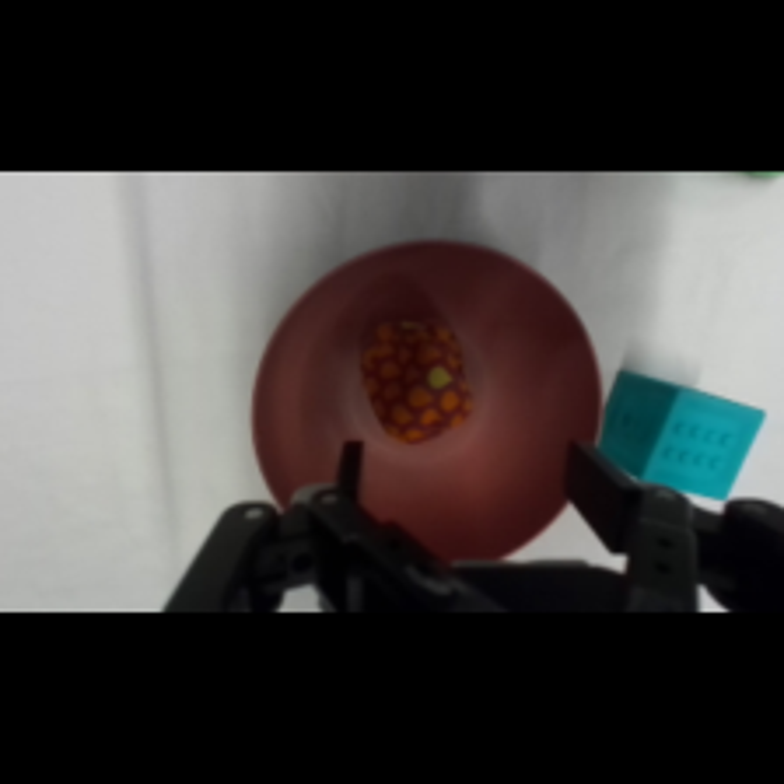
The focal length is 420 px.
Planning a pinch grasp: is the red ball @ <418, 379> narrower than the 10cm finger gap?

Yes.

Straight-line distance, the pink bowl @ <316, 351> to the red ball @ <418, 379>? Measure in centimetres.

5.9cm.

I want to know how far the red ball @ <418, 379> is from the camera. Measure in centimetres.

24.1cm.

